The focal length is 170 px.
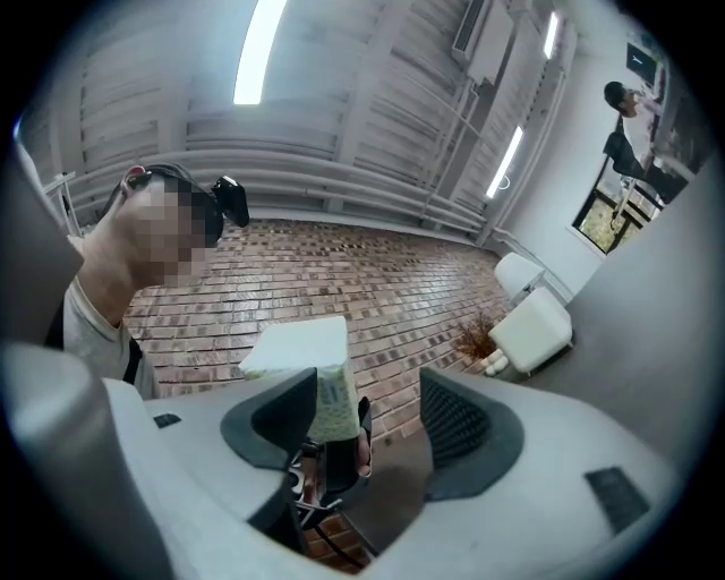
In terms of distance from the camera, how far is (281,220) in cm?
127.9

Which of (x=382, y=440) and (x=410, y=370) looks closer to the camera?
(x=382, y=440)

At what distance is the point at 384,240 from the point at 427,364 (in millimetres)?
1175

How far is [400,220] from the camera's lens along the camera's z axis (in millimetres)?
2552

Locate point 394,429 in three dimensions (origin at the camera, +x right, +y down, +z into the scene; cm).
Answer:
(10.3, 47.0, 46.3)

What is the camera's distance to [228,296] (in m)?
0.630

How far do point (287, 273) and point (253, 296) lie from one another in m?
0.222

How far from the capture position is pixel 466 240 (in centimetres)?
292.8

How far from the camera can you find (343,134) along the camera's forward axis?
128.6cm

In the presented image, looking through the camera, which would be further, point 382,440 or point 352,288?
point 352,288

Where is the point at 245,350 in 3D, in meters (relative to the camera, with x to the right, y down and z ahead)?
(-0.411, 0.220, 0.505)

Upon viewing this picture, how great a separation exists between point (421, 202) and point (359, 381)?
2.075 meters

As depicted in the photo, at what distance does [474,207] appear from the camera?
2.906 m

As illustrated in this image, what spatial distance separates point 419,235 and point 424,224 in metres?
0.732

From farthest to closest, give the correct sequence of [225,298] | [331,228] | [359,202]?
[359,202] → [331,228] → [225,298]

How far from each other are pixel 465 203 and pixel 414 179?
53.65 inches

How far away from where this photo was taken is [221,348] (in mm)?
476

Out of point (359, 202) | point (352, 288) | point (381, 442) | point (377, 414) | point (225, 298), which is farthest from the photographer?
point (359, 202)

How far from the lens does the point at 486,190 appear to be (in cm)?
269.4

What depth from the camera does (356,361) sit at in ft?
2.020

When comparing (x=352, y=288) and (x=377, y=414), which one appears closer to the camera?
(x=377, y=414)

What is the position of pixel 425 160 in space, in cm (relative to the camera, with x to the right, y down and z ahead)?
(84.1, -173.2, 194.1)

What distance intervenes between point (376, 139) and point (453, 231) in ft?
7.747
